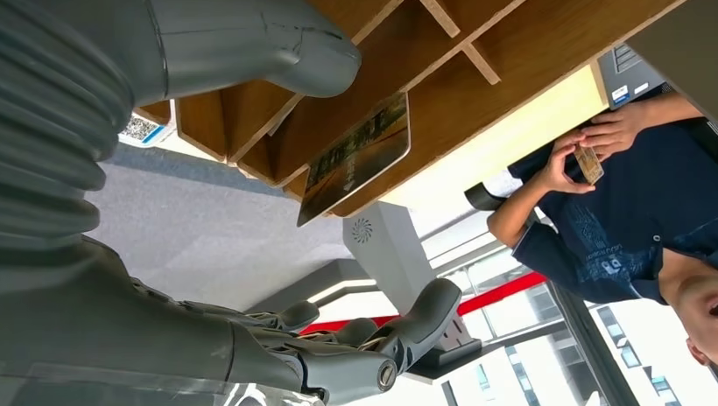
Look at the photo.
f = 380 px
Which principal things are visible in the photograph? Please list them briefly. Robotic hand, shelving, card, person, windows
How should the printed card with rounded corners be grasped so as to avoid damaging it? Gently by its edges, without bending
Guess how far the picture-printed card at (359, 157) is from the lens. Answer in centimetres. 13.3
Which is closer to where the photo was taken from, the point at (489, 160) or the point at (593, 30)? point at (593, 30)
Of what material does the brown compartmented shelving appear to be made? The brown shelving appears to be made of wood.
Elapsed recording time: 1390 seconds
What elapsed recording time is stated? The stated elapsed recording time is 1390 seconds.
